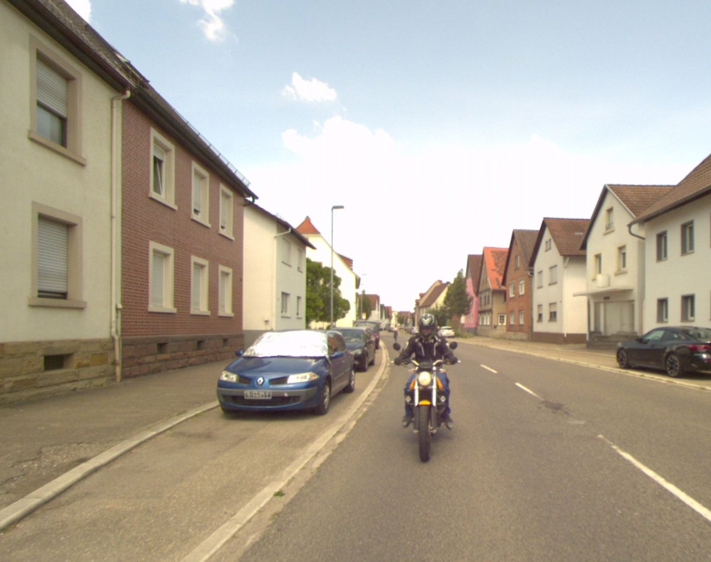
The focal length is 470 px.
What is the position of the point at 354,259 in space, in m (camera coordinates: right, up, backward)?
(0.63, 2.70, -65.40)

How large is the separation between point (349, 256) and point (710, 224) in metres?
52.3

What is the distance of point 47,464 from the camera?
237 inches

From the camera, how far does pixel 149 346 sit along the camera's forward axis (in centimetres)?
1356

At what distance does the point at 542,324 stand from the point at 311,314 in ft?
58.3

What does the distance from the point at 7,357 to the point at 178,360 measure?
602cm

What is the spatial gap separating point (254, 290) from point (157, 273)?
38.4ft

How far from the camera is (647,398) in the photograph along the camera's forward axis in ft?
28.9

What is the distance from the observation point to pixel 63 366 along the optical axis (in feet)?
34.8

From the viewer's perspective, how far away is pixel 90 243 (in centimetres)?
1152

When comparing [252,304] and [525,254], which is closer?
[252,304]

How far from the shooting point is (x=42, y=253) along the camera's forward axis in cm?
1041

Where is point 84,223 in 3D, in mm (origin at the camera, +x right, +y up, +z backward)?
(-5365, 1088, -11364)

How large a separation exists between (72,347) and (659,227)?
20.2 m

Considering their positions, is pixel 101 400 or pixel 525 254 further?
pixel 525 254

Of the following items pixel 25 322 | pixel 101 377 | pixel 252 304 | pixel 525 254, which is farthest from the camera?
pixel 525 254

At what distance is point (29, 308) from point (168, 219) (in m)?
5.87

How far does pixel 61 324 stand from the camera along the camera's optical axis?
10509mm

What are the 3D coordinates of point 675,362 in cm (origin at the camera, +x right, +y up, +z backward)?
(850, -211, -1094)

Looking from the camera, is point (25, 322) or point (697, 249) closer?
point (25, 322)

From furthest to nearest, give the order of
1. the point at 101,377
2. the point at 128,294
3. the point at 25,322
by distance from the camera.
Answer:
the point at 128,294
the point at 101,377
the point at 25,322

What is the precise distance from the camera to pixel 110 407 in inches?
378

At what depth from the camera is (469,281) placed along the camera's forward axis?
6882 centimetres
